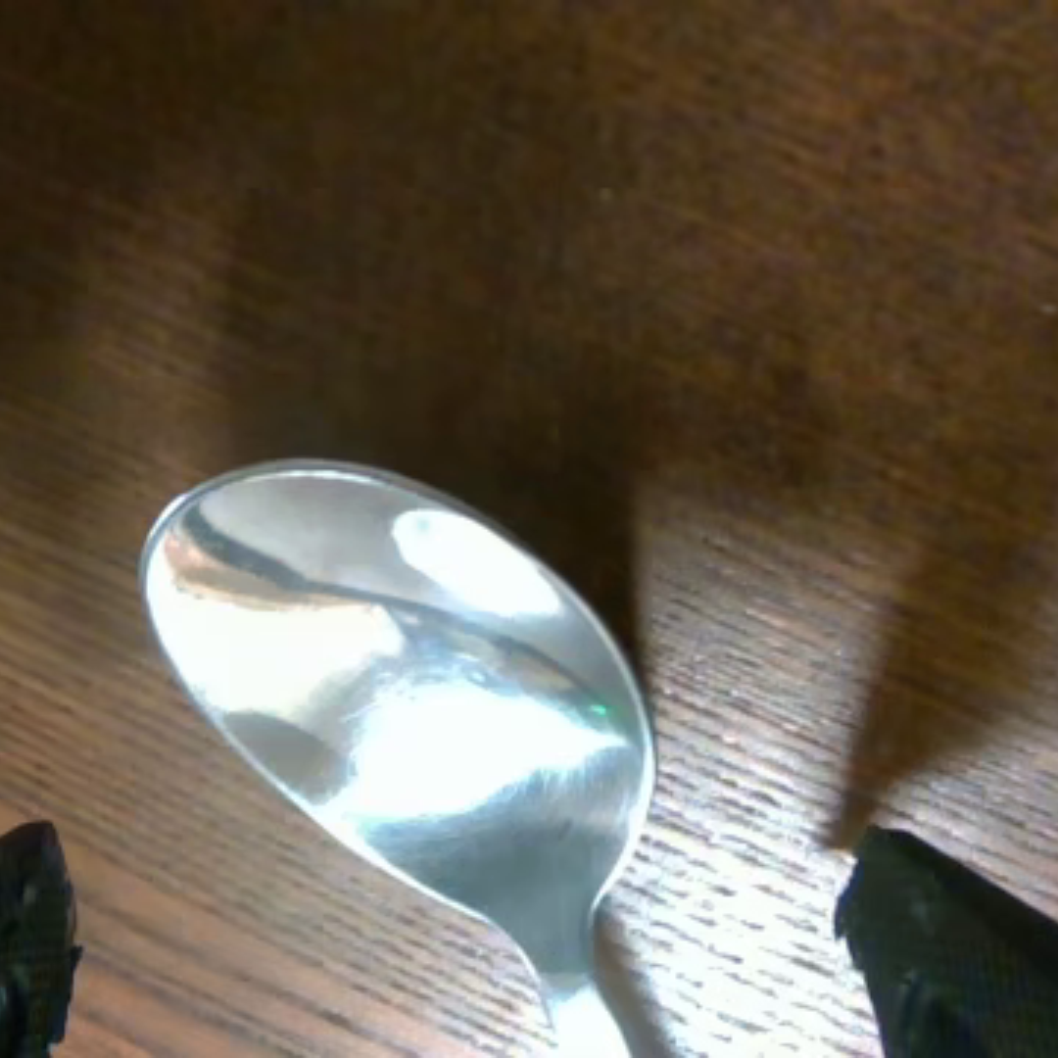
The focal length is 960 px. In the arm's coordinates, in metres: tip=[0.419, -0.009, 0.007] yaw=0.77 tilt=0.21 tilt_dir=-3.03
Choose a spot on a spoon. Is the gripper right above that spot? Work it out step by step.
Spoon: pixel (401, 665)
Where the gripper would land: (471, 811)
Gap right in the picture ~ -0.007 m
Gap up in the picture ~ 0.018 m
Picture right, in the arm's axes = (cos(yaw), sin(yaw)) = (cos(0.77), sin(0.77)) = (0.718, 0.696)
Picture up, in the arm's axes = (-sin(yaw), cos(yaw)) = (-0.696, 0.718)
Move = gap right * picture right + gap up * picture up = -0.007 * (0.718, 0.696) + 0.018 * (-0.696, 0.718) = (-0.018, 0.008) m
Goal = tip + move = (0.419, -0.009) + (-0.018, 0.008) = (0.401, -0.001) m
Distance to move = sqrt((-0.018)**2 + 0.008**2) = 0.01970 m
Lined up (within 0.02 m)? 0.01970 < 0.02, so yes
